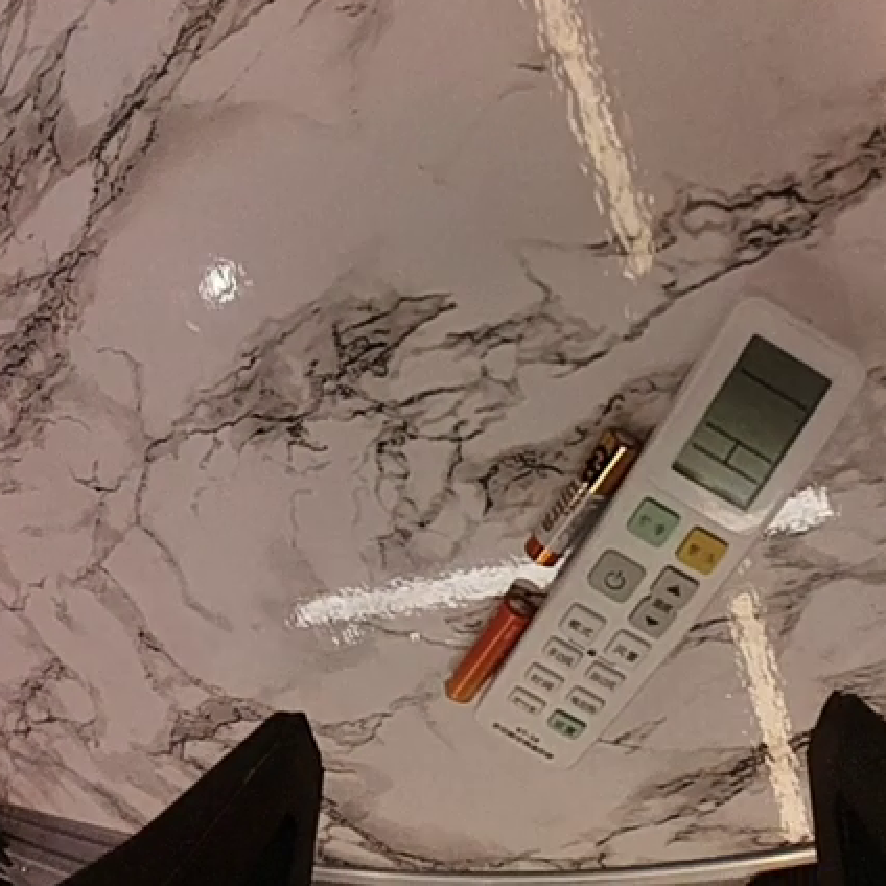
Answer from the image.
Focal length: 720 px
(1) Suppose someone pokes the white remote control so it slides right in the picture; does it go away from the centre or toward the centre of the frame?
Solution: Away from the centre.
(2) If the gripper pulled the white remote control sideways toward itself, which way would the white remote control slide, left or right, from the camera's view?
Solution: Left.
